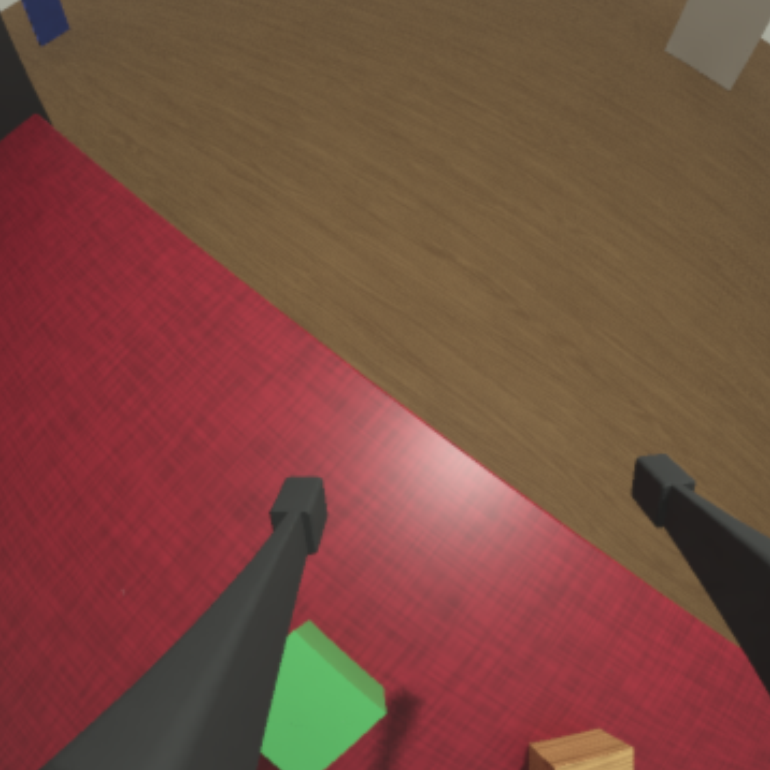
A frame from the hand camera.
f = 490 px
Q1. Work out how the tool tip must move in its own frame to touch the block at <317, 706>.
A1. 0.054 meters left; 0.123 meters down; 0.032 meters forward

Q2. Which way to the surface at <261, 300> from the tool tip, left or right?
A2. left

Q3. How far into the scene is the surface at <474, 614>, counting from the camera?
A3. about 0.232 meters

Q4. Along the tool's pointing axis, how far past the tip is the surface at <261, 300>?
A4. about 0.206 meters

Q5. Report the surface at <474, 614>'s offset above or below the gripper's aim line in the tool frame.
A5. 0.130 meters down

